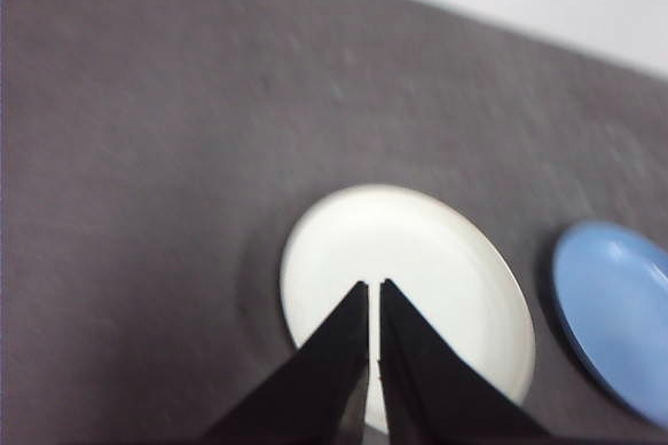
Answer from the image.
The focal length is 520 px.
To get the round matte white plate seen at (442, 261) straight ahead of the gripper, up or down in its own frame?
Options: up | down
down
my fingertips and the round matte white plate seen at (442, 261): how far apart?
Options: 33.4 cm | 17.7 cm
33.4 cm
